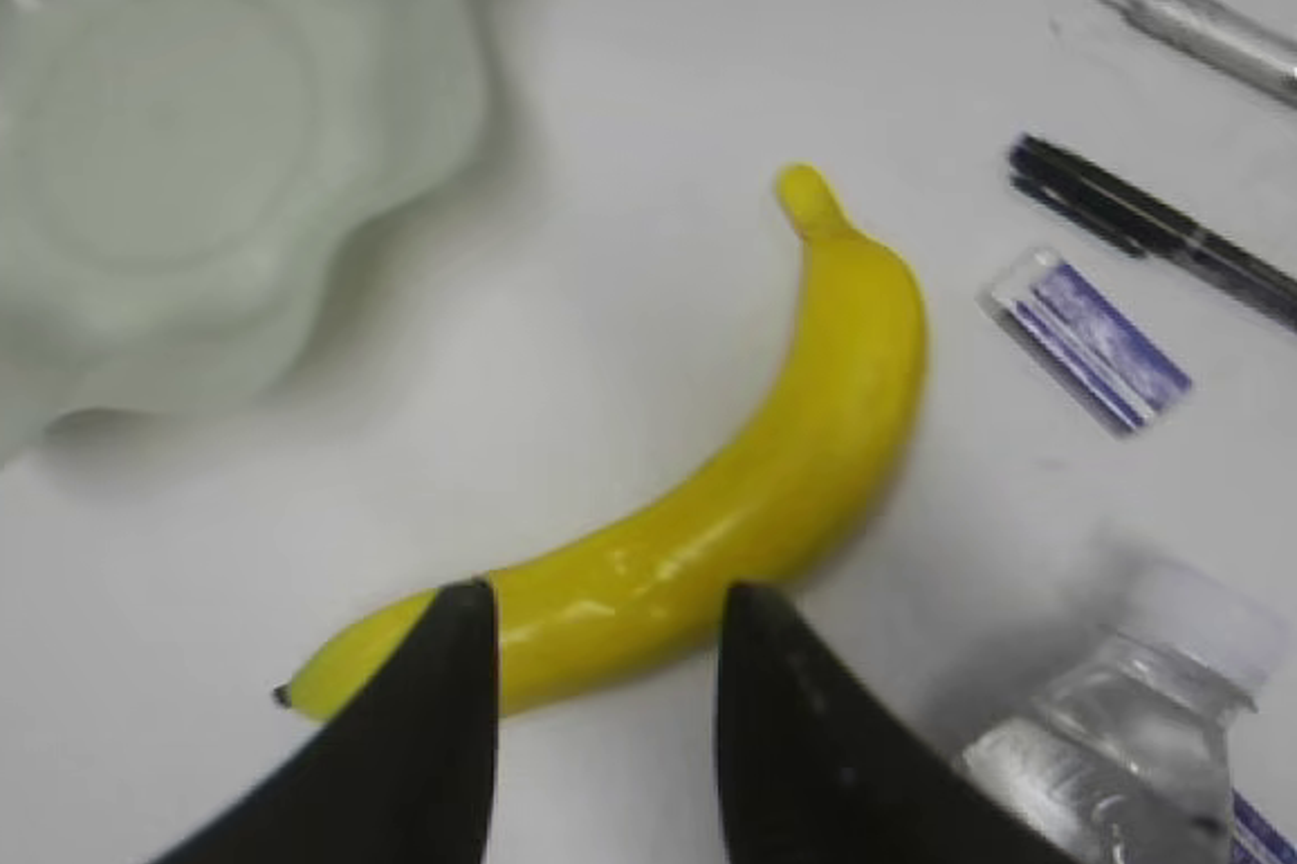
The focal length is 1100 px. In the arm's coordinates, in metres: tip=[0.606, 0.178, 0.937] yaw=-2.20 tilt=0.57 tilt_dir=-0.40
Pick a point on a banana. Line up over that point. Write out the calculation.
Banana: pixel (611, 604)
Going straight down, the gripper lands at: (672, 620)
Offset right in the image ~ -0.014 m
Offset up in the image ~ 0.002 m
Image right, in the arm's axes = (cos(yaw), sin(yaw)) = (cos(-2.20), sin(-2.20)) = (-0.589, -0.808)
Image up, in the arm's axes = (-sin(yaw), cos(yaw)) = (0.808, -0.589)
Move = offset right * image right + offset up * image up = -0.014 * (-0.589, -0.808) + 0.002 * (0.808, -0.589) = (0.010, 0.010) m
Target = tip + move = (0.606, 0.178) + (0.010, 0.010) = (0.616, 0.188) m
Length of the move = sqrt(0.010**2 + 0.010**2) = 0.014 m
Already lined up (within 0.02 m)? 0.014 < 0.02, so yes
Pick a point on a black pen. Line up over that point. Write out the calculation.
Black pen: pixel (1064, 182)
Going straight down, the gripper lands at: (672, 620)
Offset right in the image ~ 0.097 m
Offset up in the image ~ 0.109 m
Image right, in the arm's axes = (cos(yaw), sin(yaw)) = (cos(-2.20), sin(-2.20)) = (-0.589, -0.808)
Image up, in the arm's axes = (-sin(yaw), cos(yaw)) = (0.808, -0.589)
Move = offset right * image right + offset up * image up = 0.097 * (-0.589, -0.808) + 0.109 * (0.808, -0.589) = (0.031, -0.143) m
Target = tip + move = (0.606, 0.178) + (0.031, -0.143) = (0.637, 0.035) m
Length of the move = sqrt(0.031**2 + (-0.143)**2) = 0.146 m
Already lined up (within 0.02 m)? 0.146 >= 0.02, so no
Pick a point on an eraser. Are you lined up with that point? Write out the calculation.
Eraser: pixel (1044, 301)
Going straight down, the gripper lands at: (672, 620)
Offset right in the image ~ 0.089 m
Offset up in the image ~ 0.076 m
Image right, in the arm's axes = (cos(yaw), sin(yaw)) = (cos(-2.20), sin(-2.20)) = (-0.589, -0.808)
Image up, in the arm's axes = (-sin(yaw), cos(yaw)) = (0.808, -0.589)
Move = offset right * image right + offset up * image up = 0.089 * (-0.589, -0.808) + 0.076 * (0.808, -0.589) = (0.009, -0.117) m
Target = tip + move = (0.606, 0.178) + (0.009, -0.117) = (0.615, 0.061) m
Length of the move = sqrt(0.009**2 + (-0.117)**2) = 0.117 m
Lined up (within 0.02 m)? 0.117 >= 0.02, so no
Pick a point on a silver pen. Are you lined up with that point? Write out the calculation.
Silver pen: pixel (1179, 16)
Going straight down, the gripper lands at: (672, 620)
Offset right in the image ~ 0.129 m
Offset up in the image ~ 0.154 m
Image right, in the arm's axes = (cos(yaw), sin(yaw)) = (cos(-2.20), sin(-2.20)) = (-0.589, -0.808)
Image up, in the arm's axes = (-sin(yaw), cos(yaw)) = (0.808, -0.589)
Move = offset right * image right + offset up * image up = 0.129 * (-0.589, -0.808) + 0.154 * (0.808, -0.589) = (0.048, -0.195) m
Target = tip + move = (0.606, 0.178) + (0.048, -0.195) = (0.654, -0.017) m
Length of the move = sqrt(0.048**2 + (-0.195)**2) = 0.201 m
Lined up (within 0.02 m)? 0.201 >= 0.02, so no
